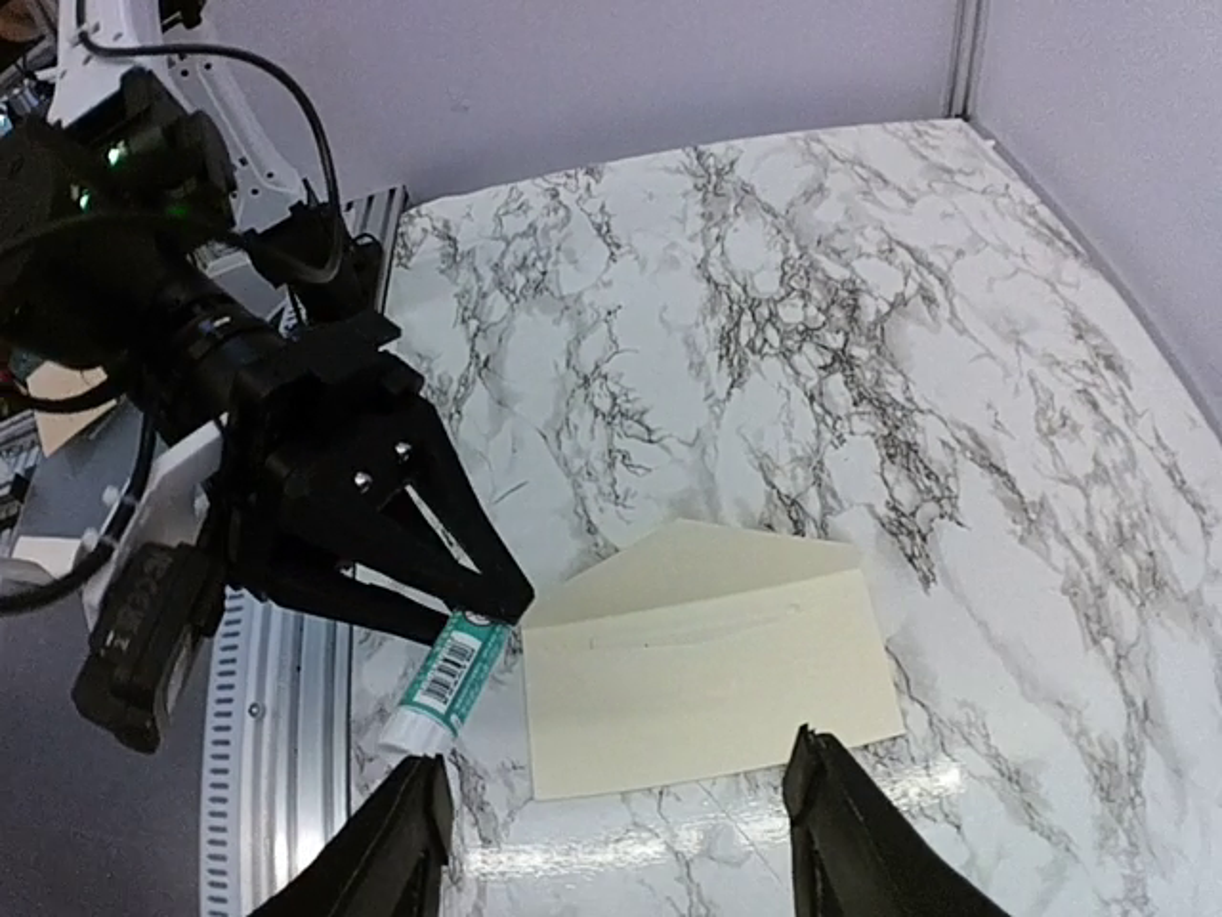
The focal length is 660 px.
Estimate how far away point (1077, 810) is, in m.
0.28
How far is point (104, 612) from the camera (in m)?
0.13
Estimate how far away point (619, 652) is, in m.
0.39
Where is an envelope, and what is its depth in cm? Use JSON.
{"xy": [680, 660], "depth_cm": 38.0}
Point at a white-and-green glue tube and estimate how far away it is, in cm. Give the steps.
Location: (443, 692)
Edges: (416, 672), (474, 706)
Size in pixels = sqrt((474 - 416)**2 + (706 - 672)**2) = 67 px
Physical size ~ 1.9 cm
Distance from the camera = focal length * physical size / size in pixels = 660 * 1.9 / 67 = 18.7 cm
